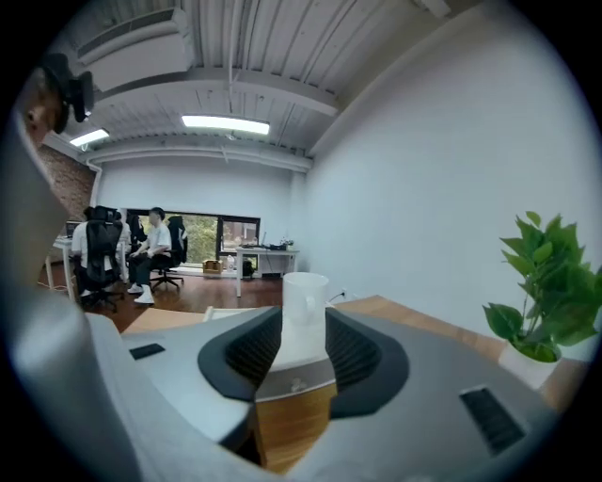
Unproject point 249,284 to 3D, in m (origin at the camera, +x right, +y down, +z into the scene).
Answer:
(-0.982, 0.845, 2.575)

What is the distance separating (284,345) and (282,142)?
3.640 metres

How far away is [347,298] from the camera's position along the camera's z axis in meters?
1.471

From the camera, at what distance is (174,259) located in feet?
6.133

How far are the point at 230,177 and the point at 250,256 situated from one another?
1.865m

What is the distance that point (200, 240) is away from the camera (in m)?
2.929

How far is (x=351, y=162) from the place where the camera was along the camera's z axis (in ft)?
5.012

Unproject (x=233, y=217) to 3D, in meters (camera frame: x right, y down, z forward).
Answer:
(-1.565, -0.529, 3.112)

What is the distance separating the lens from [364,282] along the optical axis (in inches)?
50.22

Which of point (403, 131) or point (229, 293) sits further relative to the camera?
point (229, 293)

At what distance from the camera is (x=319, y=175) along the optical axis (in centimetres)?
238.0

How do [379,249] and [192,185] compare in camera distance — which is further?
[192,185]

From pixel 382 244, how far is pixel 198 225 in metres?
3.546

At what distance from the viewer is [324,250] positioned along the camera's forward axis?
2060 mm

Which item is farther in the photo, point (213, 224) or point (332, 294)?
point (213, 224)

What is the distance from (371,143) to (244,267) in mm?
3024

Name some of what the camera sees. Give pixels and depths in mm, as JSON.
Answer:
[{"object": "cup", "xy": [304, 316], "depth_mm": 207}]

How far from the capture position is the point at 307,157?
281.1 centimetres
